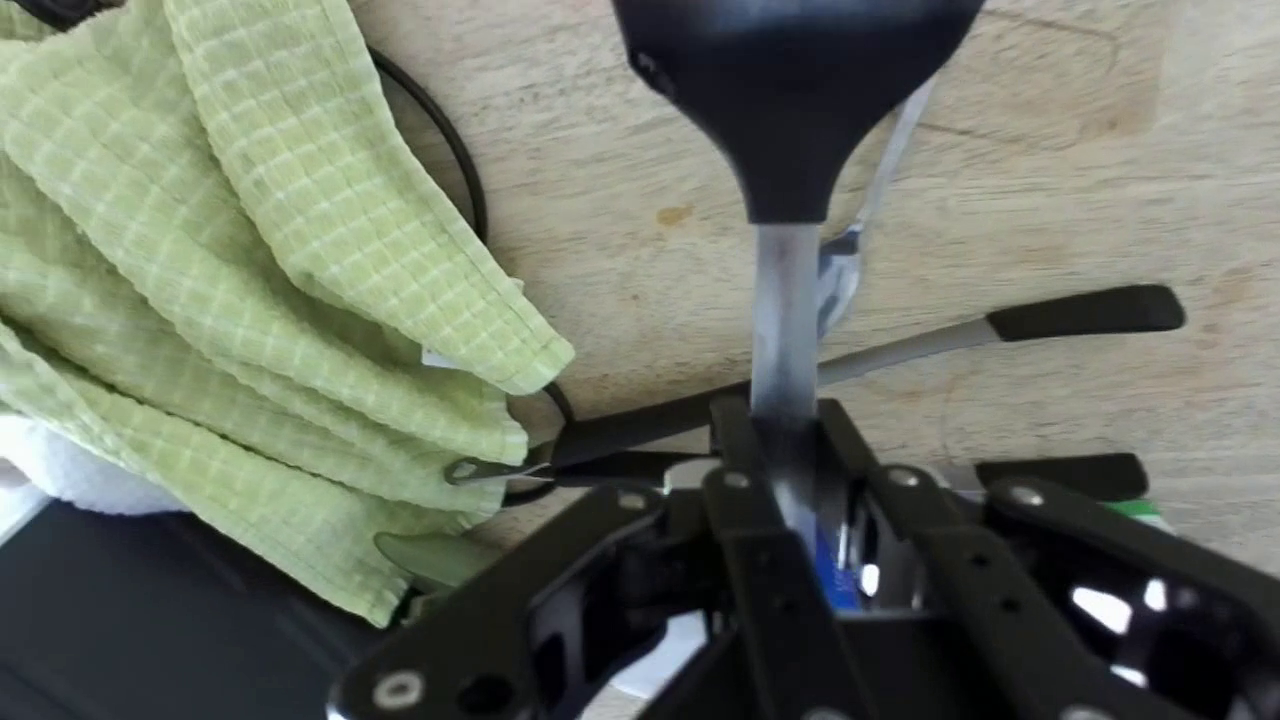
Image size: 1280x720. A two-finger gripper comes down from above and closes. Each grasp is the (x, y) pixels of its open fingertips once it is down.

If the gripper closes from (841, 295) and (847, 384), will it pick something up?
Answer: No

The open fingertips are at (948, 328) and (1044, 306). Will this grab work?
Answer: No

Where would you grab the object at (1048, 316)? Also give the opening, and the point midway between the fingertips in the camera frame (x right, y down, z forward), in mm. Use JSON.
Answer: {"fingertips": [[977, 292], [986, 348]], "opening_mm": 28, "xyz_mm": [140, -18, 306]}

